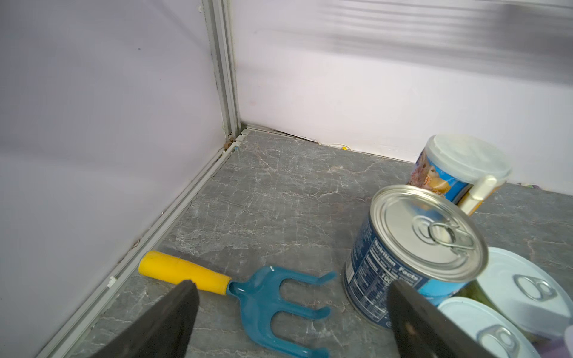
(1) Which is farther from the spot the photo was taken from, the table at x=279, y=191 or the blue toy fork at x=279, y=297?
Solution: table
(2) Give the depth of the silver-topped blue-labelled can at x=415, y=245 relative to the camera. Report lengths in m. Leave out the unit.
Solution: 0.154
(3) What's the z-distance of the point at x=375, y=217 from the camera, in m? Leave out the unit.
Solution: 0.169
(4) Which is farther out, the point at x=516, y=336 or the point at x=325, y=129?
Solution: point at x=325, y=129
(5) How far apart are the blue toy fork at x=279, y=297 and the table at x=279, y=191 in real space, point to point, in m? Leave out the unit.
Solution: 0.155
